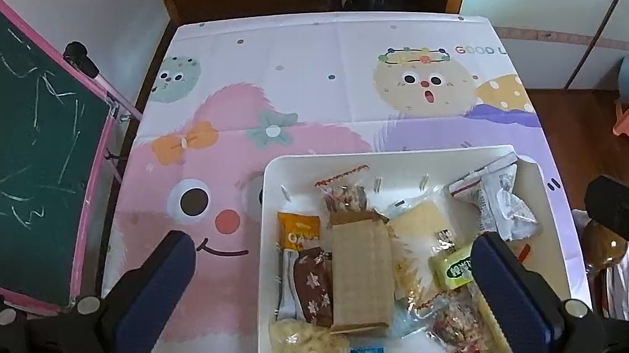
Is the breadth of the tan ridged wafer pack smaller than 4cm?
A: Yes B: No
B: No
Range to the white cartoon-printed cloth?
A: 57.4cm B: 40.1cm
A: 57.4cm
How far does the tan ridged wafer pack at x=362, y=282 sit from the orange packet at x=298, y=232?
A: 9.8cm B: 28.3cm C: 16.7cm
A: 9.8cm
